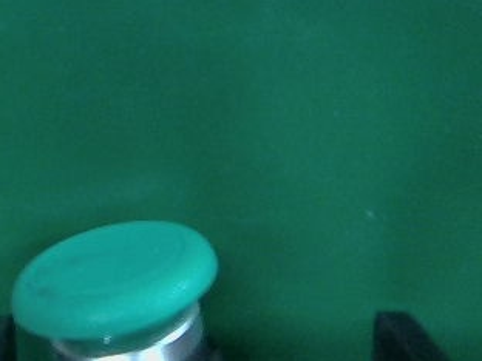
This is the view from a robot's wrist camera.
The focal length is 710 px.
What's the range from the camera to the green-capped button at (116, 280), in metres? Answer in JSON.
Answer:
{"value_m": 0.139}
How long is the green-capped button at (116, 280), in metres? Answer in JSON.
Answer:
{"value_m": 0.041}
